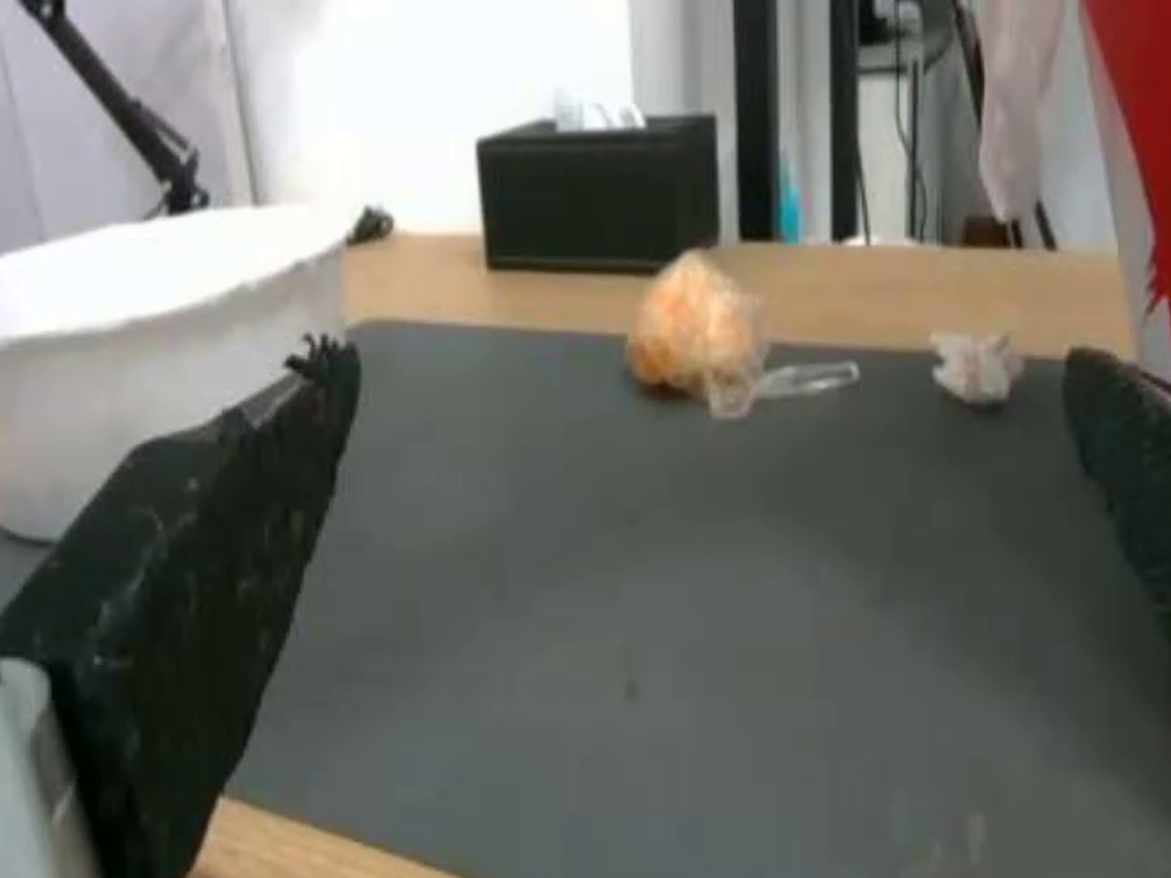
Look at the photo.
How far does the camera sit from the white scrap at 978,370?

47.8 centimetres

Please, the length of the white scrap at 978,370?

4.8 centimetres

